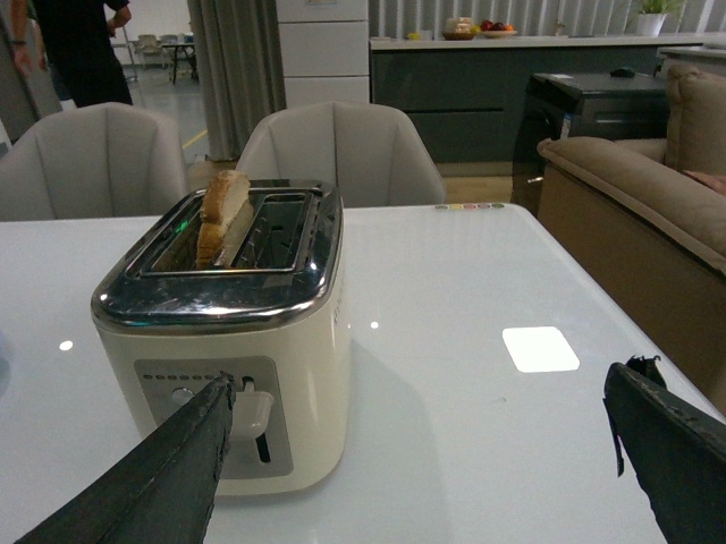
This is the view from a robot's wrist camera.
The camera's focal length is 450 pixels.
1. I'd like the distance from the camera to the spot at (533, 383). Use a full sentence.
Along the camera's viewing axis, the spot at (533, 383) is 0.468 m out.
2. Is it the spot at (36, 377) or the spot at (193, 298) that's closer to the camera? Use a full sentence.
Of the two, the spot at (36, 377) and the spot at (193, 298), the one nearest the camera is the spot at (193, 298).
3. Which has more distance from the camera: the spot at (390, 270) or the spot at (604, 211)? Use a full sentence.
Between the spot at (604, 211) and the spot at (390, 270), the object deeper in the scene is the spot at (604, 211).
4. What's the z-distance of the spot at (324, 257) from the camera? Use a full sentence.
The spot at (324, 257) appears at a camera distance of 0.307 m.
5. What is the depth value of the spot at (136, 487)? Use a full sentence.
Measured from the camera, the spot at (136, 487) is 0.067 m away.
